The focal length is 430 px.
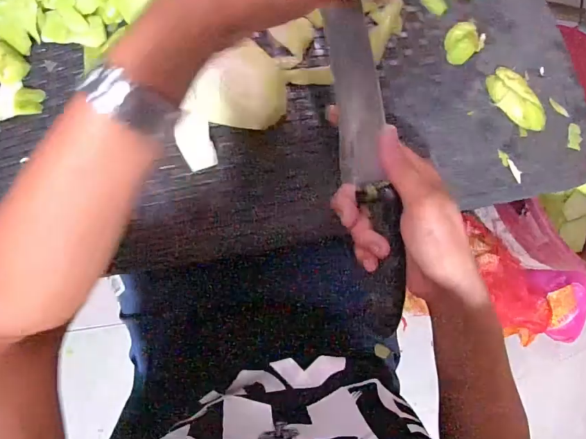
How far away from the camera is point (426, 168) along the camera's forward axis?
312 mm

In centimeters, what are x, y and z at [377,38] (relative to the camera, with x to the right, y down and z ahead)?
(8.8, -17.3, 38.5)

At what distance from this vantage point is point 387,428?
0.930 feet

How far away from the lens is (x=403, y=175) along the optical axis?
300 mm

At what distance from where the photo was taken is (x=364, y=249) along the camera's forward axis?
32.8 cm

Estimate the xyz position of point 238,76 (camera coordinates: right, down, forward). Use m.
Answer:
(-0.041, -0.117, 0.336)

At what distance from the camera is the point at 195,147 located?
35.0 cm

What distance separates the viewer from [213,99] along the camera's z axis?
34.2 centimetres

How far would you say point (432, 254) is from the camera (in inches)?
11.28

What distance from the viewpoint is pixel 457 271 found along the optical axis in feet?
0.94

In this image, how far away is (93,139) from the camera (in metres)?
0.19

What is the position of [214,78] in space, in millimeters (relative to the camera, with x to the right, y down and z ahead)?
(-62, -119, 341)
